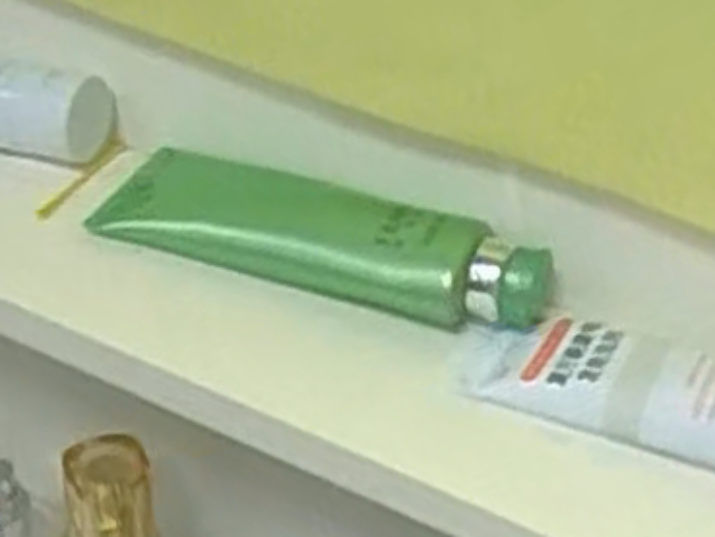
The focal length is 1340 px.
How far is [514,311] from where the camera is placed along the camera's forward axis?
1.445ft

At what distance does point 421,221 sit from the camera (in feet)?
1.455

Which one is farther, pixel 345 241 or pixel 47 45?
pixel 47 45

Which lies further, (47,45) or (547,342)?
(47,45)

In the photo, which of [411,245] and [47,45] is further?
[47,45]

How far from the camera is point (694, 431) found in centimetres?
39.6

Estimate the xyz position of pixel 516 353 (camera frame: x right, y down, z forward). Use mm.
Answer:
(51, 27, 433)

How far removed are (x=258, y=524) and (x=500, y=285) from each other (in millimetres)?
243

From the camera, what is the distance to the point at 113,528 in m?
0.566

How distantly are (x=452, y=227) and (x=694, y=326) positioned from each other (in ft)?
0.290

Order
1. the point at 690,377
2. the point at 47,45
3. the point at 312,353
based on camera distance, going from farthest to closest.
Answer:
1. the point at 47,45
2. the point at 312,353
3. the point at 690,377

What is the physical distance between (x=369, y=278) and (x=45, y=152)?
0.141 m

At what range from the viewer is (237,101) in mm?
476

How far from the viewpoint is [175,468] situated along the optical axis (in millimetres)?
621

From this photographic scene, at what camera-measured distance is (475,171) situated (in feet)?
1.502

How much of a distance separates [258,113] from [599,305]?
137 millimetres

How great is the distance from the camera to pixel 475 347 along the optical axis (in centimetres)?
43.6

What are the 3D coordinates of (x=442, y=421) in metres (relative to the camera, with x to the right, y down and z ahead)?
(0.026, 0.047, 0.417)

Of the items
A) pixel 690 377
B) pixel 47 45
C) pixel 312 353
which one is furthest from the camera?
pixel 47 45

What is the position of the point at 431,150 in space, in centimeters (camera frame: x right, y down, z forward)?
(2.5, -4.0, 45.9)

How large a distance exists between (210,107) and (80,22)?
5.8 centimetres

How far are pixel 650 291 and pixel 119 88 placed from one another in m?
0.204

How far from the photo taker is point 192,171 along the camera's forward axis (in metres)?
0.493
